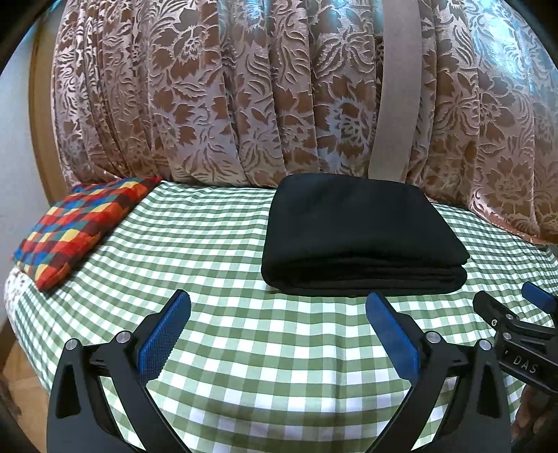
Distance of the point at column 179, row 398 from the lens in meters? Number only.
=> 0.144
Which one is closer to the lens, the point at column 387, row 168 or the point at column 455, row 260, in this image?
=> point at column 455, row 260
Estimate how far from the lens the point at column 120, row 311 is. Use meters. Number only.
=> 0.229
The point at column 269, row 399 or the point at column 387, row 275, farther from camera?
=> point at column 387, row 275
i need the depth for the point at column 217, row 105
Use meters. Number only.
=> 0.392
